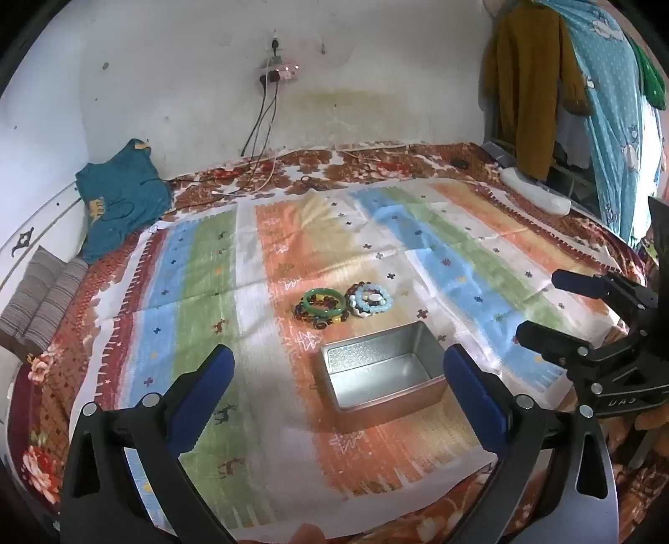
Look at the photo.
1. Distance of pixel <526, 148> from the lens in mm? Tell me briefly.
Looks like 861 millimeters.
2. How far is pixel <530, 154> from where the picture was taken in mm? Tell me briefly.
Roughly 845 millimeters from the viewpoint.
3. How much distance separates the camera from pixel <506, 173> in mm? Tell me briefly.
It's 984 millimeters away.
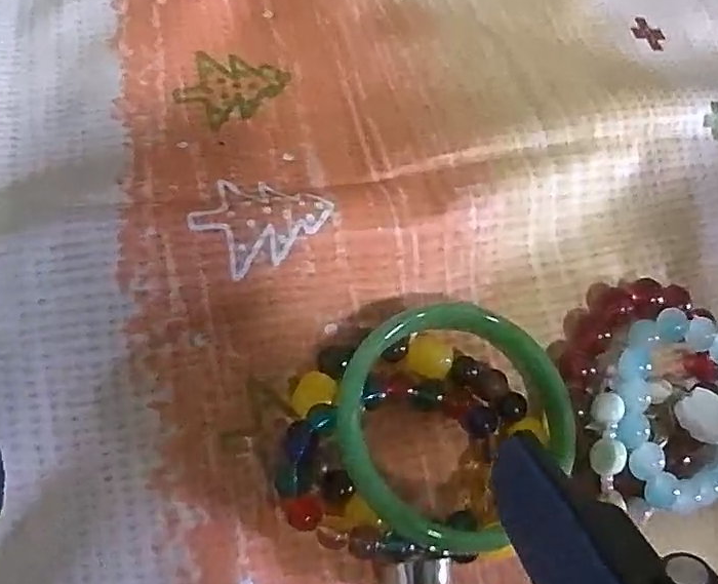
4. Distance of pixel <31, 15> from the lens in mm? Tell me briefly.
Looks like 219 millimeters.
5. How far is pixel <411, 73> from where the picture was taken in mm? Tell me briefly.
Roughly 226 millimeters from the viewpoint.
6. How much distance separates the camera from pixel <413, 351> in mm? Tell me briefly.
It's 191 millimeters away.
